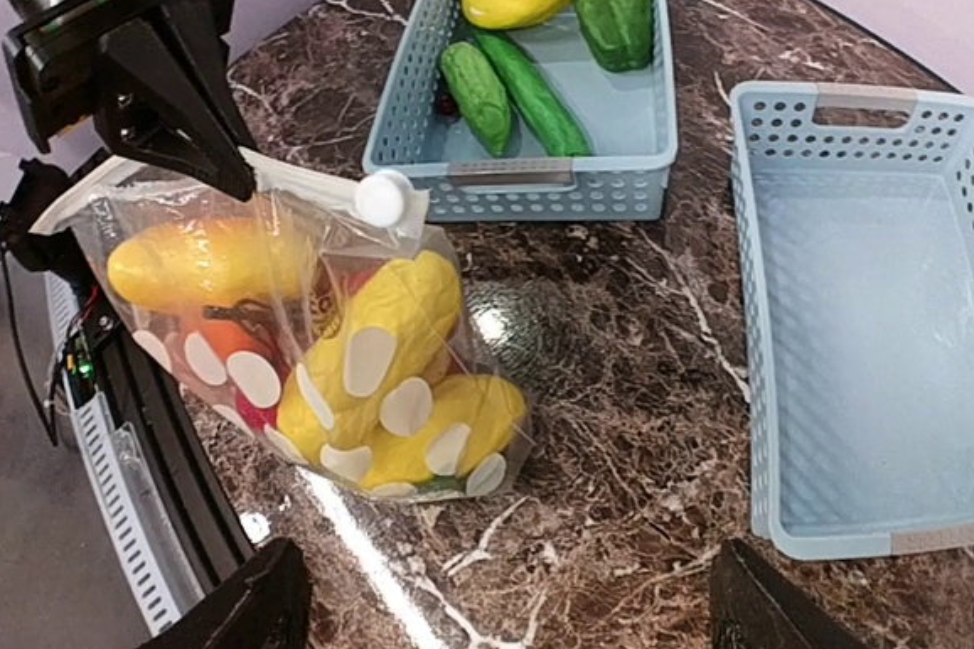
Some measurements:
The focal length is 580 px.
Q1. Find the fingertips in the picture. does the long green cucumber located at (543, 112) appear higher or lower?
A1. The long green cucumber located at (543, 112) is higher in the picture.

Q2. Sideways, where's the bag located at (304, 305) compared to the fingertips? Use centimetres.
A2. That's 8.0 centimetres left.

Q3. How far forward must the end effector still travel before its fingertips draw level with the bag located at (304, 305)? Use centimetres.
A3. 12.8 centimetres or so.

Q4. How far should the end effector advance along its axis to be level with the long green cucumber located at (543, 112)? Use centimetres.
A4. Approximately 39.3 centimetres.

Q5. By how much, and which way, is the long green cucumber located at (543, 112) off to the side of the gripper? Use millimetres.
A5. It's 27 millimetres right.

